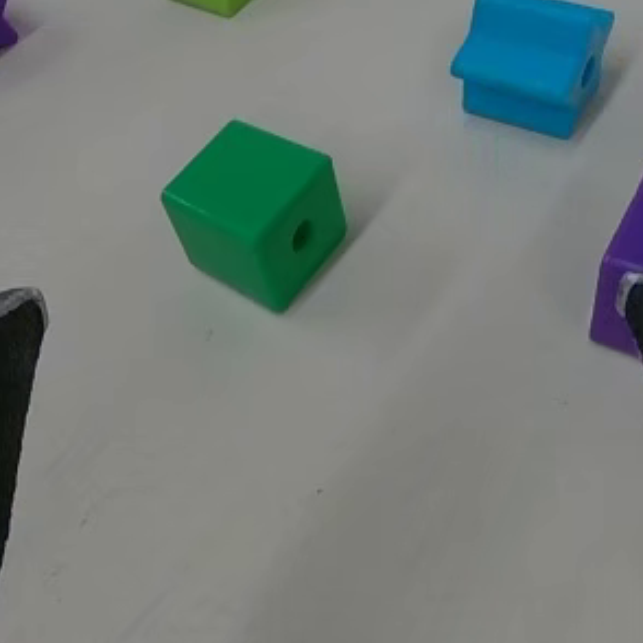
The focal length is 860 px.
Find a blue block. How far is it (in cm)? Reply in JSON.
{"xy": [528, 57], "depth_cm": 20.6}
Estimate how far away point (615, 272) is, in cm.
16.1
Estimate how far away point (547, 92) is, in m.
0.202
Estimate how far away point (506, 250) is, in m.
0.191
